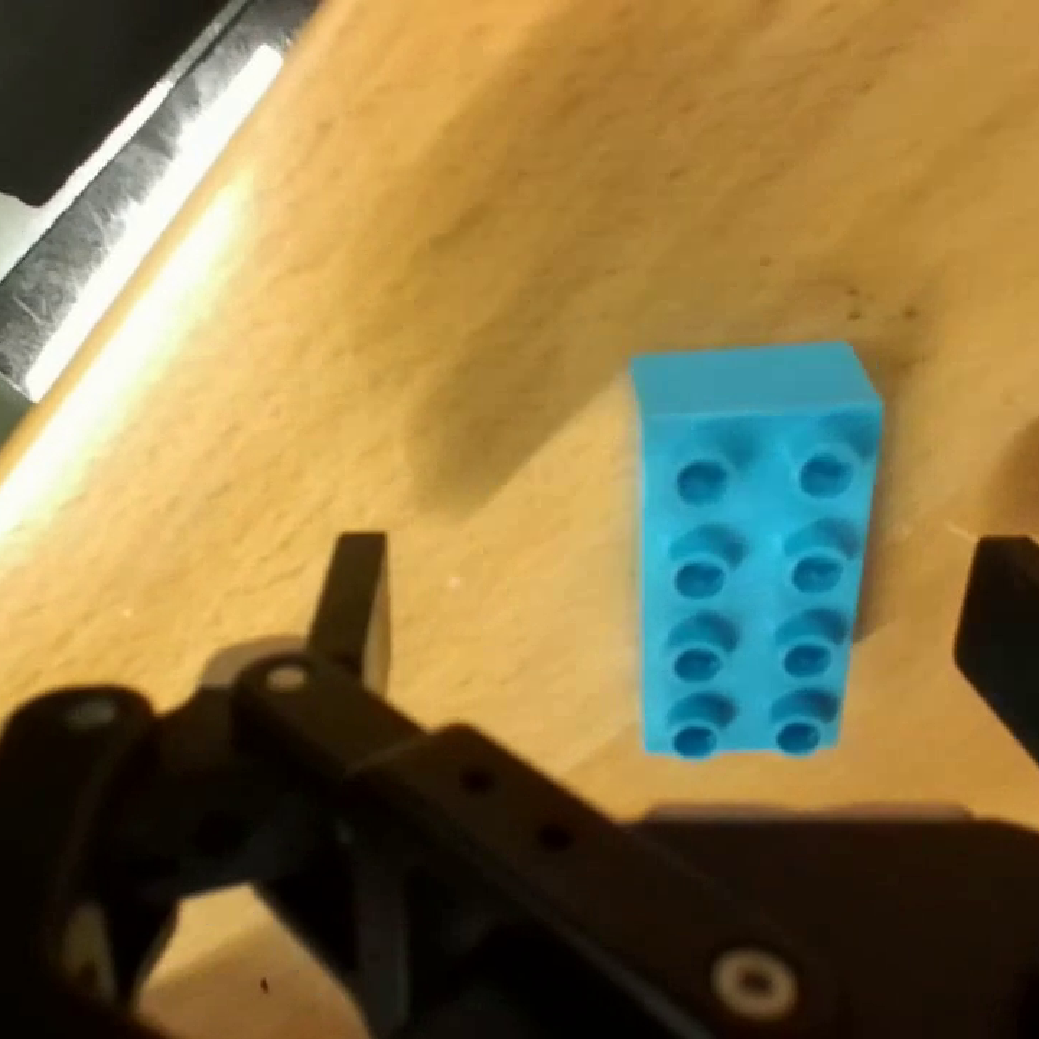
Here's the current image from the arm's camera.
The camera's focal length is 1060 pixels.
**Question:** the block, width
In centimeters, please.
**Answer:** 3.2 centimetres

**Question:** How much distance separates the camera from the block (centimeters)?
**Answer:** 15.3 centimetres

